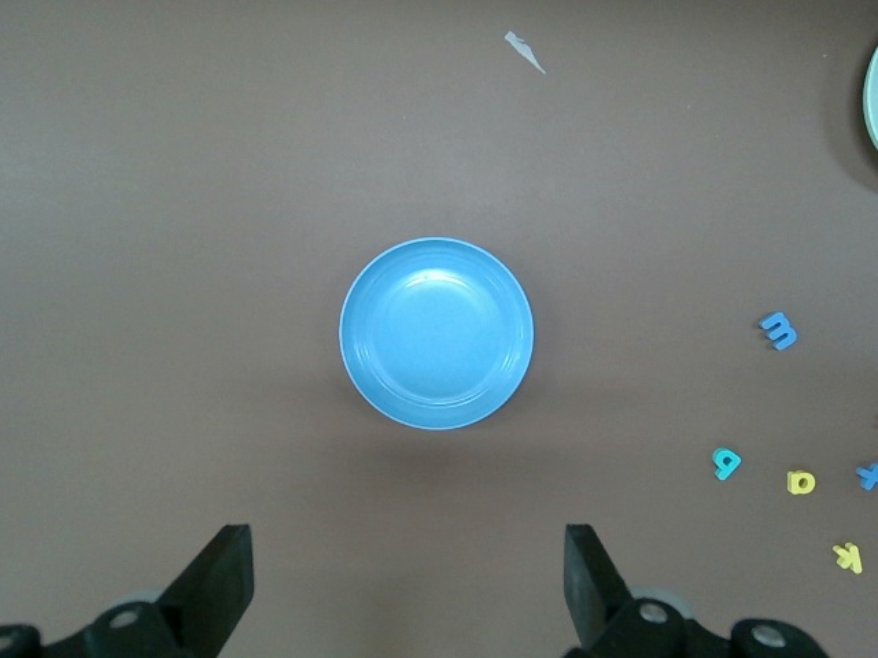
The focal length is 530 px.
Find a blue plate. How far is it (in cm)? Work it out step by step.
Pixel: (436, 335)
Endpoints: (339, 333), (534, 333)
Size in the image = 534 - 339 = 195 px
Real size ≈ 19.8 cm
Depth = focal length * real size / size in the image = 530 * 19.8 / 195 = 53.8 cm
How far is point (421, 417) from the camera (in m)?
0.557
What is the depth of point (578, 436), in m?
0.575
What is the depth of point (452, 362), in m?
0.564
